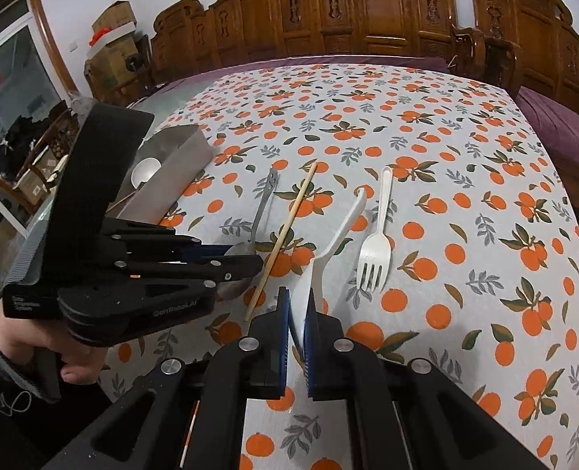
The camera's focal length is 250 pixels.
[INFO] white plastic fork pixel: (376, 241)
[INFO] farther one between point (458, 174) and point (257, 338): point (458, 174)
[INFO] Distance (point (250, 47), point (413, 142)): 137.4 centimeters
